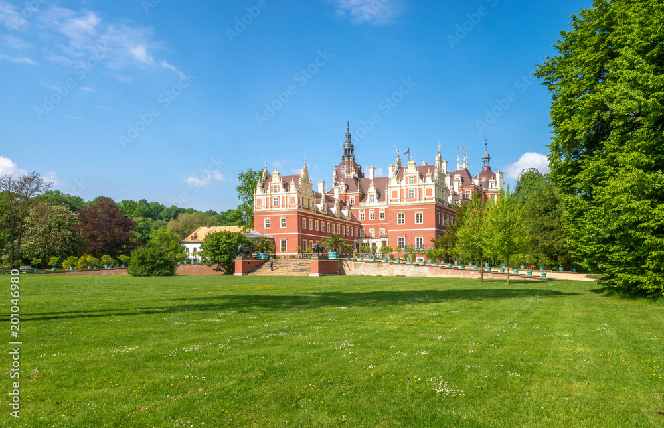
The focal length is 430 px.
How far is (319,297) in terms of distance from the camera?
17.4 m

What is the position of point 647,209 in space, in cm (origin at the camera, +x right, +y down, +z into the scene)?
(1147, -17, 1552)

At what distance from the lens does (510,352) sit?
8102 millimetres

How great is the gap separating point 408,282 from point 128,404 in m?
26.6

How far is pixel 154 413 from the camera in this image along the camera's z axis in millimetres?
5070

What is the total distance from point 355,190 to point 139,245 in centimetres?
3778

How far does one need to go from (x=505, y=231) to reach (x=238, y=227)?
59.7m

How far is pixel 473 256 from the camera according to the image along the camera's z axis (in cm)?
4078

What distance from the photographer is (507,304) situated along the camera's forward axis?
15.9m

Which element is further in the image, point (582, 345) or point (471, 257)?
point (471, 257)

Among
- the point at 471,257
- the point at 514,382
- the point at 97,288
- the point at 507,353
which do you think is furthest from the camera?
the point at 471,257

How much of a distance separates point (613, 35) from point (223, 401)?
2195 cm

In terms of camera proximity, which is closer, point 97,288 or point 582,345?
point 582,345

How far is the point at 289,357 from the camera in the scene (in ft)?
24.5

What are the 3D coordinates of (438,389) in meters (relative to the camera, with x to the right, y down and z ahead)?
(1.51, 2.48, 6.04)

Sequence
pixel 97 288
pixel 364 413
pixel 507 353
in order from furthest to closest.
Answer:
pixel 97 288 → pixel 507 353 → pixel 364 413

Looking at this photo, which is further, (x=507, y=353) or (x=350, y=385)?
(x=507, y=353)

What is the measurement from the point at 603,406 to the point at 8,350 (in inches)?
368

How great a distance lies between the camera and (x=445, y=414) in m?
5.23

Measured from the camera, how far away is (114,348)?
782cm

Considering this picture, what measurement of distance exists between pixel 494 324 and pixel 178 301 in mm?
10438

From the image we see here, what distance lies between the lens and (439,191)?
62156mm

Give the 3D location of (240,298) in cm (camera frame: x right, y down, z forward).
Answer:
(-350, 326, 1639)
